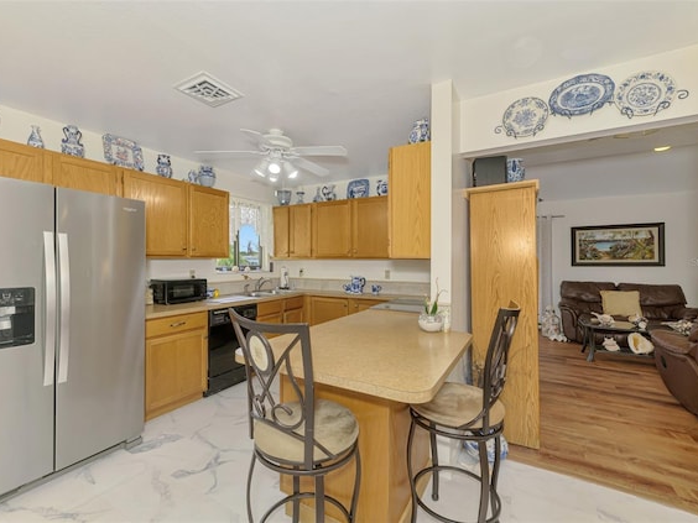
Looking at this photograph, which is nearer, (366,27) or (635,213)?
(366,27)

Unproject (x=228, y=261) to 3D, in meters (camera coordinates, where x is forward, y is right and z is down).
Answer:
(4.44, -1.67, 0.00)

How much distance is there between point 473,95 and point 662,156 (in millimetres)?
3214

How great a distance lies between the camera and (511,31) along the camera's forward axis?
171 cm

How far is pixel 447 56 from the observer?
1904 mm

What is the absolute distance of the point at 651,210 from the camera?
18.7 feet

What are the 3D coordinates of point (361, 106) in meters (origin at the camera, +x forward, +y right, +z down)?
(2.51, 0.10, -1.19)

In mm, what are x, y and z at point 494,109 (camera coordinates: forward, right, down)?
(2348, 1030, -1081)

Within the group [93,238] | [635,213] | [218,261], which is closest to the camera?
[93,238]

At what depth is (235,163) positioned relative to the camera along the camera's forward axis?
12.9 ft

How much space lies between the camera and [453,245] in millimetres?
2240

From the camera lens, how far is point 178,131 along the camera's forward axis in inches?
115

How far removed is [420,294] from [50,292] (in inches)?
144

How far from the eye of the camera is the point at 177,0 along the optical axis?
144 centimetres

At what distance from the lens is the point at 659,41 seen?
181 centimetres

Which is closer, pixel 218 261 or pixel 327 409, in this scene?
pixel 327 409

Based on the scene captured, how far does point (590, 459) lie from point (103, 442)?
336 centimetres

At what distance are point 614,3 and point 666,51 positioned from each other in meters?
0.66

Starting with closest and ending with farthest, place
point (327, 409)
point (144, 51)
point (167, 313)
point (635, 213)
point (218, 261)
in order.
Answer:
point (327, 409), point (144, 51), point (167, 313), point (218, 261), point (635, 213)

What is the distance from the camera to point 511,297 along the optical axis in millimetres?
2433

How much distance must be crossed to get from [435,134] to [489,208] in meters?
0.73

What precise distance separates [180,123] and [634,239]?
281 inches
